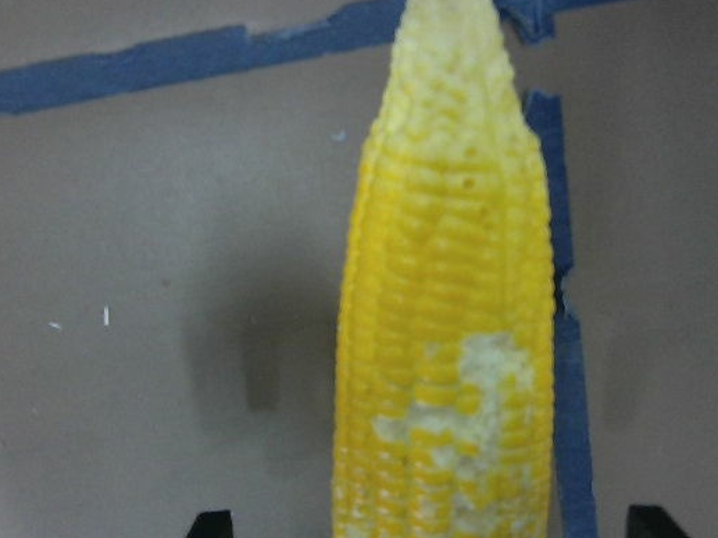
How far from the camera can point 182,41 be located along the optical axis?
0.15 meters

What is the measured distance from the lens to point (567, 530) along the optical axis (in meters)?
0.19

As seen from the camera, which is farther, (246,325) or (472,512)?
(246,325)

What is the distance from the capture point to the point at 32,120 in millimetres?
152

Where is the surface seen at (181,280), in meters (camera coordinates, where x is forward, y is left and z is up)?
(0.163, 0.045, -0.003)

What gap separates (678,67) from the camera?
14.8cm

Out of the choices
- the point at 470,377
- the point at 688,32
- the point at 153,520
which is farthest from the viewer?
the point at 153,520

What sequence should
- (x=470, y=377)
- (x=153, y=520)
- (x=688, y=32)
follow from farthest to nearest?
(x=153, y=520), (x=688, y=32), (x=470, y=377)

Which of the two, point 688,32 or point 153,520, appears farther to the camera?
point 153,520

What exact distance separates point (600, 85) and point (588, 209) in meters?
0.03

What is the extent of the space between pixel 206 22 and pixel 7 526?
15.0 centimetres

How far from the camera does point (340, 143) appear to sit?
0.15 meters

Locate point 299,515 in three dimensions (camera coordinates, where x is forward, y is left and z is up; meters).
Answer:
(0.184, 0.017, -0.071)

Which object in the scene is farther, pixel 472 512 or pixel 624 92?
pixel 624 92

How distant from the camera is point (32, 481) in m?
0.18

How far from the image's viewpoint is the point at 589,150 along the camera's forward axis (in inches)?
6.06

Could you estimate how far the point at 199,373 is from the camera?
0.17 meters

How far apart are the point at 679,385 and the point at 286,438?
109 mm

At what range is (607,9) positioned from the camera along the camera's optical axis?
145mm

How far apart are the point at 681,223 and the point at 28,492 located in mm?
190

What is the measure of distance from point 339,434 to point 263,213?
57 mm

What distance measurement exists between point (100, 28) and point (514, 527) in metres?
0.14

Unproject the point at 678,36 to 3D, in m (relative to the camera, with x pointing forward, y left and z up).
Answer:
(0.146, -0.073, 0.053)
